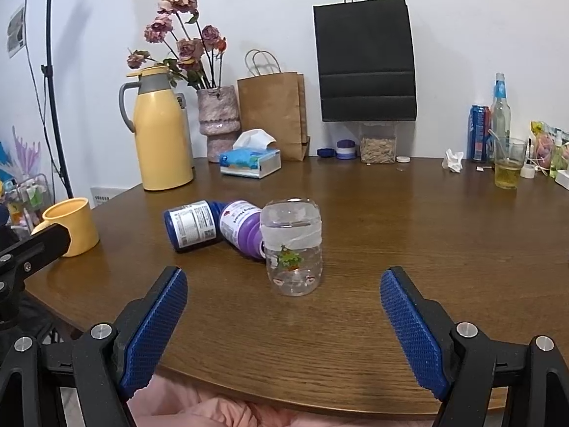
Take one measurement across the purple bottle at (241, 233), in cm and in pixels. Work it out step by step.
Real size: about 7.4 cm
Edges: (238, 200), (243, 253)
Apparent size = sqrt((243 - 238)^2 + (253 - 200)^2) = 53 px
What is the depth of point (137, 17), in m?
0.960
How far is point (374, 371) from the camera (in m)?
0.207
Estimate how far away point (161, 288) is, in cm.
9.6
